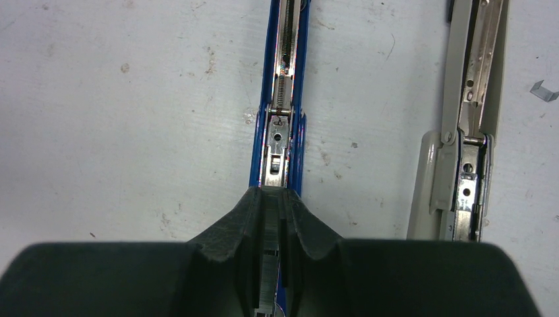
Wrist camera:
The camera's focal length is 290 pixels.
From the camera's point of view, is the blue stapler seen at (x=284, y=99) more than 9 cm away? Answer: Yes.
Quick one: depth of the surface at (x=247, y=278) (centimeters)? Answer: 7.6 cm.
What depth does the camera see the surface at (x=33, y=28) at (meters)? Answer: 0.205 m.
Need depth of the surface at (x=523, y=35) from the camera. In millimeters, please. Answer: 184 mm.
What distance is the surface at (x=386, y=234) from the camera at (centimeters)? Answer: 18.2 cm.
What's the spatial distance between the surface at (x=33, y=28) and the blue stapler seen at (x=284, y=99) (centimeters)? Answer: 19.5 cm.
